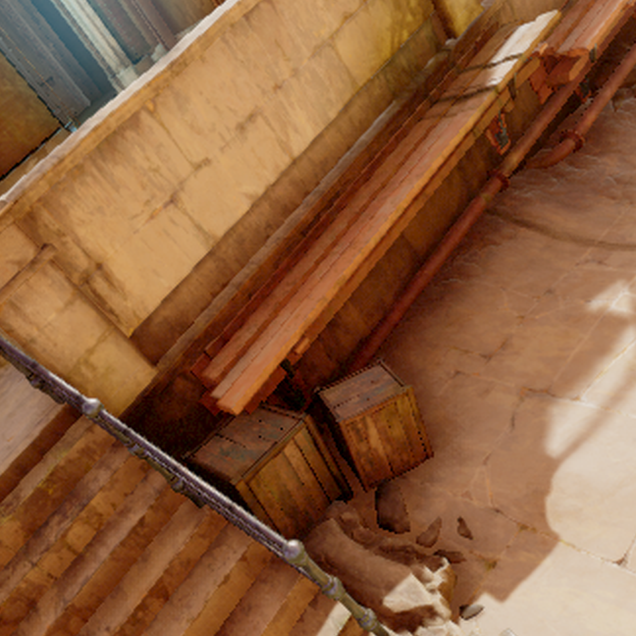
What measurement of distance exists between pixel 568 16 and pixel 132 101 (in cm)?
509

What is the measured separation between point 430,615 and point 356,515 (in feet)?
3.02

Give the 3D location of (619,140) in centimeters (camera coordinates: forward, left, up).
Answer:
(724, -334, 192)

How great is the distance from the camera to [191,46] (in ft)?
15.2

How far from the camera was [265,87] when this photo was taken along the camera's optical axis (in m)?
5.09

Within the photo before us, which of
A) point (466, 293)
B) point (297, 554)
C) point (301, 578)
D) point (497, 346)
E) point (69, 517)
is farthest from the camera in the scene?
point (466, 293)

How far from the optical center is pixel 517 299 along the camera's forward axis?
5.66 metres

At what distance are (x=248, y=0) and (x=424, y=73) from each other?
1888 mm

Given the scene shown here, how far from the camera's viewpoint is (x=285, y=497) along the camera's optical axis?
4206 millimetres

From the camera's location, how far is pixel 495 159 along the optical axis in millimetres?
6826

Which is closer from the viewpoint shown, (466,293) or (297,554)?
(297,554)

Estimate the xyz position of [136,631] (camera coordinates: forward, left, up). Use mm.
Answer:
(3439, 1046, -1817)

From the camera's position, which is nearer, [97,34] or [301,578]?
[301,578]

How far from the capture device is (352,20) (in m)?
5.58

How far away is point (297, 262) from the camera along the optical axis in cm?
517

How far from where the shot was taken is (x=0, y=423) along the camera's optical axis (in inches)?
183

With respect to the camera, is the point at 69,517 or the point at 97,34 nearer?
the point at 69,517

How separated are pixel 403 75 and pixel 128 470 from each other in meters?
4.25

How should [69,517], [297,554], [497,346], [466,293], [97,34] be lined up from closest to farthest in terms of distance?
1. [297,554]
2. [69,517]
3. [497,346]
4. [466,293]
5. [97,34]

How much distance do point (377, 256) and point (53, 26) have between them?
11.1m

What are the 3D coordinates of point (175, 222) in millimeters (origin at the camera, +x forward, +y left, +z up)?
(4674, 1031, 662)

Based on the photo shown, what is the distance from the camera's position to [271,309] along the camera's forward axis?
481 cm

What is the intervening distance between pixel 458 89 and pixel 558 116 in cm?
212
